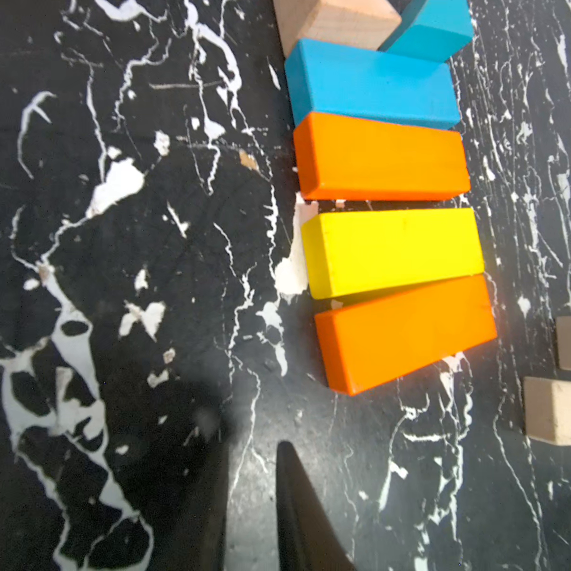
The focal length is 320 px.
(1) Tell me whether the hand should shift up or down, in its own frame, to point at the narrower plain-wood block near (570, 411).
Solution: down
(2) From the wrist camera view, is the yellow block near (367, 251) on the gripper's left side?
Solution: no
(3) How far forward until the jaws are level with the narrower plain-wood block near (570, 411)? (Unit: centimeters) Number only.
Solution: 5.4
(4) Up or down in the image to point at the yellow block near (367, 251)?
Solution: up
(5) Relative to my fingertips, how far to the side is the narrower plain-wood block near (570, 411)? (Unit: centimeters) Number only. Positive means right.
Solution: +16.1
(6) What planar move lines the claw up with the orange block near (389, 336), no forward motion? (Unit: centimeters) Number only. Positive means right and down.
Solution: [+5.2, -1.4]
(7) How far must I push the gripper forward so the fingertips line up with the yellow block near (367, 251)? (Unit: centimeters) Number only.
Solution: 5.1
